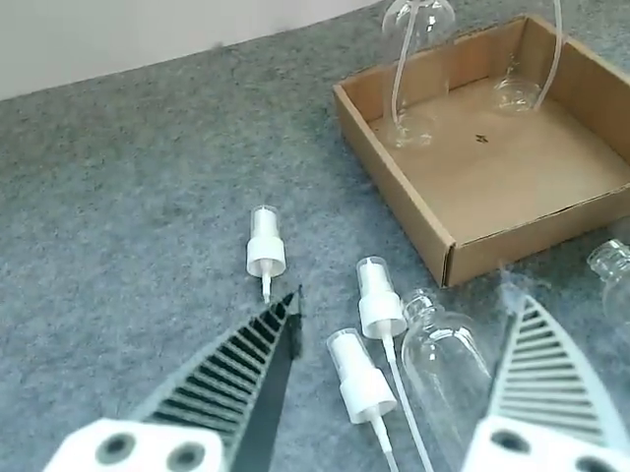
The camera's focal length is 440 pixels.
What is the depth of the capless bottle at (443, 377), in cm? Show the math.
Actual size ≈ 3.8 cm
Edges: (412, 388), (486, 363)
Size in the image = √((486 - 412)² + (388 - 363)²) = 78 px
Depth = focal length · actual size / size in the image = 440 · 3.8 / 78 = 21.4 cm
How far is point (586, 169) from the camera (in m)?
0.278
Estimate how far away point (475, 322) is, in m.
0.234
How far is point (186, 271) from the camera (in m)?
0.282
